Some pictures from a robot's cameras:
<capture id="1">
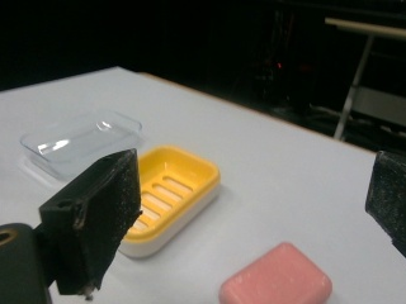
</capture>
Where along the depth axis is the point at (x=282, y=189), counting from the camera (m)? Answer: Relative to the camera, the point at (x=282, y=189) sits at a depth of 0.338 m.
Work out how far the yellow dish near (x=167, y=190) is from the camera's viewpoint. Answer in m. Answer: The yellow dish near (x=167, y=190) sits 0.313 m from the camera.
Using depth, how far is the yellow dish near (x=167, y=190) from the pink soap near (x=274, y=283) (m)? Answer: distance from the yellow dish near (x=167, y=190) to the pink soap near (x=274, y=283) is roughly 0.156 m
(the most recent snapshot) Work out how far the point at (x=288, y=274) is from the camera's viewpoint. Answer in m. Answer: The distance between the camera and the point at (x=288, y=274) comes out to 0.205 m.
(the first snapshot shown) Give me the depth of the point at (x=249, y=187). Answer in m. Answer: The estimated depth of the point at (x=249, y=187) from the camera is 0.338 m.
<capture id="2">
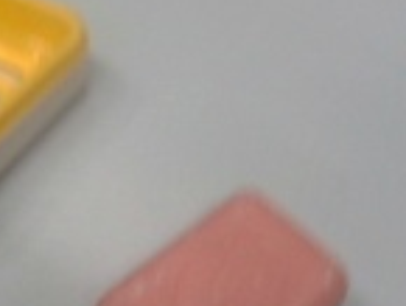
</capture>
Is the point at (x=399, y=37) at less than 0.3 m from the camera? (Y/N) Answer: N
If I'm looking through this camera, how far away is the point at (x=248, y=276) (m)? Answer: The distance between the lens and the point at (x=248, y=276) is 0.204 m.
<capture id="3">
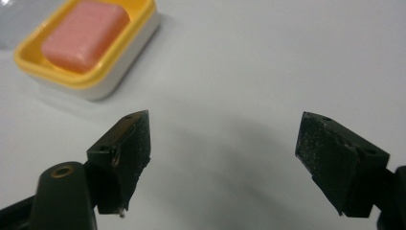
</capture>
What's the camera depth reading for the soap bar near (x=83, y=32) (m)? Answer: The distance from the camera to the soap bar near (x=83, y=32) is 0.187 m.
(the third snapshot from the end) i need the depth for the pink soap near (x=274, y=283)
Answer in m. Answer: Seen from the camera, the pink soap near (x=274, y=283) lies at a depth of 0.199 m.
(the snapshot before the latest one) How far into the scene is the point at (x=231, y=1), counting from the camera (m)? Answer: Looking through the camera, the point at (x=231, y=1) is about 0.357 m away.
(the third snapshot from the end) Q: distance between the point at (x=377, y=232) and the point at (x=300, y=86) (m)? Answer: distance from the point at (x=377, y=232) to the point at (x=300, y=86) is roughly 1.683 m
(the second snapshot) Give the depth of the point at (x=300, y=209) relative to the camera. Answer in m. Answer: The camera is separated from the point at (x=300, y=209) by 0.263 m.
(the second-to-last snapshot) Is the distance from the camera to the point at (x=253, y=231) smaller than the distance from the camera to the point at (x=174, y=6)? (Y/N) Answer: Y
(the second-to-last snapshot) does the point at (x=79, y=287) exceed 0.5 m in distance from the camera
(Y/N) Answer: N
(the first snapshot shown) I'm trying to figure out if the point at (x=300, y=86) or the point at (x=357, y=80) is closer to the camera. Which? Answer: Between the point at (x=300, y=86) and the point at (x=357, y=80), the one more in the foreground is the point at (x=357, y=80).
